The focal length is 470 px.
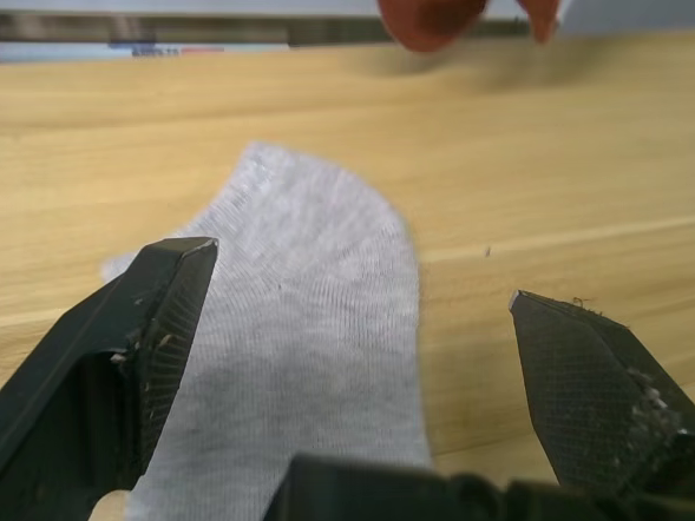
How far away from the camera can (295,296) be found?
0.497 ft

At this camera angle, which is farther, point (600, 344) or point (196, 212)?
point (196, 212)

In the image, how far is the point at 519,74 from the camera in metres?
0.224

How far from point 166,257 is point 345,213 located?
95 mm

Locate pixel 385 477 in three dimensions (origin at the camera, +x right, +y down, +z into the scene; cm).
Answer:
(0.4, 2.5, 5.3)

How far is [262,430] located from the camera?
0.430 ft

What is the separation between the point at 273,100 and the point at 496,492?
0.186m

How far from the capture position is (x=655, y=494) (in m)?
0.065

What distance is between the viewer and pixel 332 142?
0.638 ft

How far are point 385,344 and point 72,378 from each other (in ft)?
0.317

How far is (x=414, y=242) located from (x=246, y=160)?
71 millimetres

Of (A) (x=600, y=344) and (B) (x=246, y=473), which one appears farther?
(B) (x=246, y=473)

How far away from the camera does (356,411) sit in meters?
0.134

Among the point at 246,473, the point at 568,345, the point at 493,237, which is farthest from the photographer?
the point at 493,237

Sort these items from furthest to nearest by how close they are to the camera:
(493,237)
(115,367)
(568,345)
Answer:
1. (493,237)
2. (568,345)
3. (115,367)

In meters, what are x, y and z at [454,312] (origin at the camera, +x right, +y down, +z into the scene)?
(0.036, 0.018, 0.160)

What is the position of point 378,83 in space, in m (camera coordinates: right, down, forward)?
(0.014, -0.081, 0.213)

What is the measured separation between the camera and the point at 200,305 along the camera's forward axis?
0.315 feet

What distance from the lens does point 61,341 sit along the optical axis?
0.062 metres

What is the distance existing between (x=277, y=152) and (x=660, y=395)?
14.6cm

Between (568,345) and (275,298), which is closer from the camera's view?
(568,345)

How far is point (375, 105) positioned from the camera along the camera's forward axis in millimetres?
206

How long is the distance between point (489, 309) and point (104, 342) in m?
0.129
